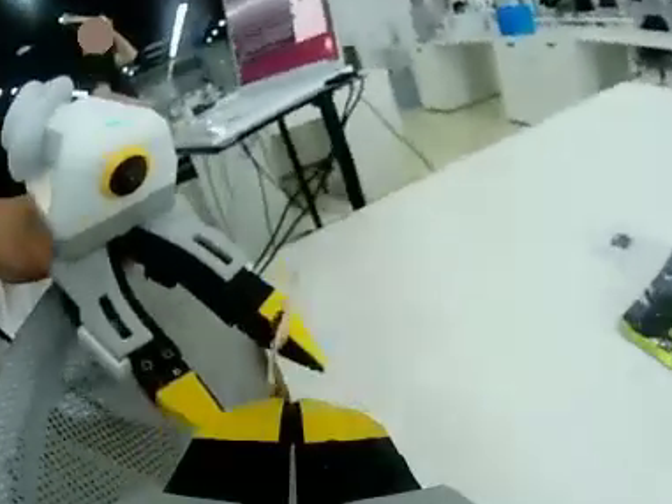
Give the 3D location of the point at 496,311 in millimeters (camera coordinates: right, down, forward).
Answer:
(139, 51, 300)

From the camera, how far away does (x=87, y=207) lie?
13.9 cm

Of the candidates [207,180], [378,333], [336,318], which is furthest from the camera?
[207,180]

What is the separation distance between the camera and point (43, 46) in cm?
317.0

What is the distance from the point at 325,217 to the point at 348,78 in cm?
157.8

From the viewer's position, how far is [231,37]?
2.302ft

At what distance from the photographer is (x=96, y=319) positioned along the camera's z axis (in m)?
0.145

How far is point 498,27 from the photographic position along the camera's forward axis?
8.418ft

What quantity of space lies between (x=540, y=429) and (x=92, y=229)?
283mm

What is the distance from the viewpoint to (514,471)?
181 mm

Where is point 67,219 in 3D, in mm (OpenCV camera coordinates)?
(-118, -14, 134)

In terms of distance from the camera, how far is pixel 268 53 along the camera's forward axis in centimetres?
62.6

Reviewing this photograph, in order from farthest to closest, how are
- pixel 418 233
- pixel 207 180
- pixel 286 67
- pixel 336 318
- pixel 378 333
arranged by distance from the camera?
1. pixel 207 180
2. pixel 286 67
3. pixel 418 233
4. pixel 336 318
5. pixel 378 333

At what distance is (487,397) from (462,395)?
0.060ft

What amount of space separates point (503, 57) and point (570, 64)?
642mm

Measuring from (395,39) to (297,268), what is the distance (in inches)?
180.21

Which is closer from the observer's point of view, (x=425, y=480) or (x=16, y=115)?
(x=16, y=115)

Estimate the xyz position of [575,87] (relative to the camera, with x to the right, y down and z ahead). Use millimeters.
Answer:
(1832, -1184, 2172)

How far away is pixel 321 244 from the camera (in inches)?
19.10

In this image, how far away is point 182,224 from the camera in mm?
196

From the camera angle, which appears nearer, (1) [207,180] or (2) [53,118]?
(2) [53,118]

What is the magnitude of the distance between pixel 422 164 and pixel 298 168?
4.148 ft

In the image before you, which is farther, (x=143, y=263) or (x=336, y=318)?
(x=336, y=318)
